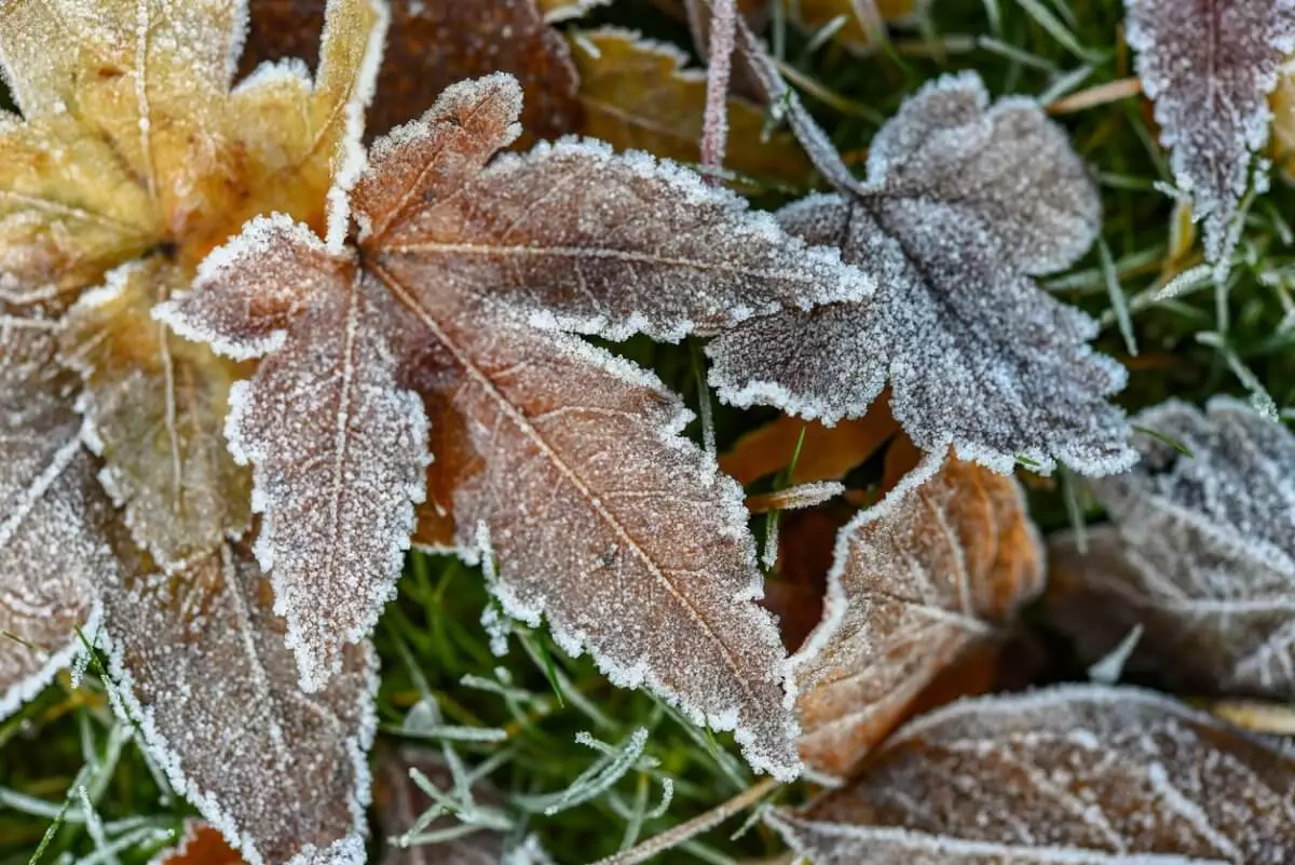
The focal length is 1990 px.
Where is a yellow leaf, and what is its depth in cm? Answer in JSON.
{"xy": [158, 415], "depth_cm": 17.3}
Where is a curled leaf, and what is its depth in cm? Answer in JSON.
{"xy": [948, 295], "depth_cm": 17.3}
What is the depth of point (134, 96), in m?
0.17
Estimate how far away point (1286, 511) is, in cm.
18.5
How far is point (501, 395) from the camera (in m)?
0.17
